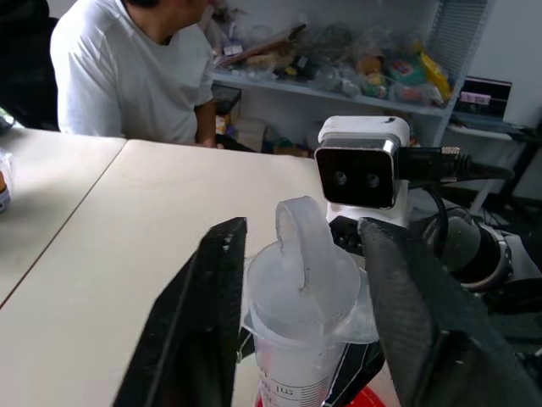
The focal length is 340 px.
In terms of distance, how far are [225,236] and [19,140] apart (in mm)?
681

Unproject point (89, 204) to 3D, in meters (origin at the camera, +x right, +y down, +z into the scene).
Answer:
(-0.248, -0.002, 0.466)

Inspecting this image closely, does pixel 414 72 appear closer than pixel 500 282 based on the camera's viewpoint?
No

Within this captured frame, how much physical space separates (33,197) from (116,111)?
0.428 metres

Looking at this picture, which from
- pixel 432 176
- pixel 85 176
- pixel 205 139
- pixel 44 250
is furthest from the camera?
pixel 205 139

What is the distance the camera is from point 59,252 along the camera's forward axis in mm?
381

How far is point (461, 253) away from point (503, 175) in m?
0.127

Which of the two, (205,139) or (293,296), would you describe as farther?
(205,139)

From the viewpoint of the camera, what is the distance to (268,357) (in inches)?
4.60

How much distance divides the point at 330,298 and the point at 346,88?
152.6 centimetres

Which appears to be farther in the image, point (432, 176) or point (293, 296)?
point (432, 176)

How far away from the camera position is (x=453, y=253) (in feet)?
0.902

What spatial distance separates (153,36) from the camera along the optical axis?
0.787 m

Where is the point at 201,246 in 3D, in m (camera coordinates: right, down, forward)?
(-0.017, 0.010, 0.085)

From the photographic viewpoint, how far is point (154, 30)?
2.550 feet

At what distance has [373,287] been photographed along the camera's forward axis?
0.313 feet

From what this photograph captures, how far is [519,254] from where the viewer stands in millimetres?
302

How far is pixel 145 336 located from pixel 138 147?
65.7 cm

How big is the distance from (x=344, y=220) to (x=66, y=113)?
811 millimetres

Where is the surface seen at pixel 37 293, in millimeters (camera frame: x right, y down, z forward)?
(-227, 87, 330)

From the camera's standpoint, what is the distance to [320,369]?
0.372 ft

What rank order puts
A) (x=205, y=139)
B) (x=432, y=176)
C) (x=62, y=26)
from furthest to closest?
(x=205, y=139)
(x=62, y=26)
(x=432, y=176)

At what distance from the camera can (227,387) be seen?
0.072 metres
